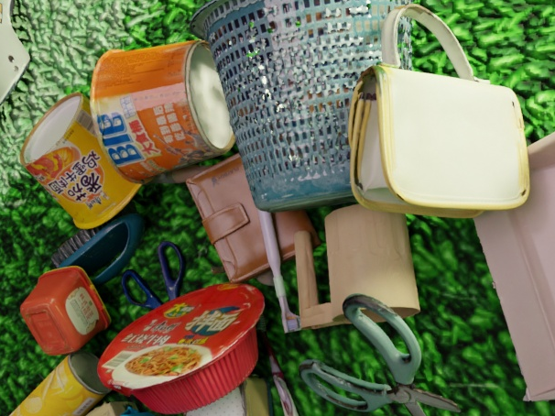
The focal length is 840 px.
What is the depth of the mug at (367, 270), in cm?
83.3
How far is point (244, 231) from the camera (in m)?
0.896
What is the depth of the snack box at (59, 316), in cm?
101.7
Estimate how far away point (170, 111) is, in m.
0.856
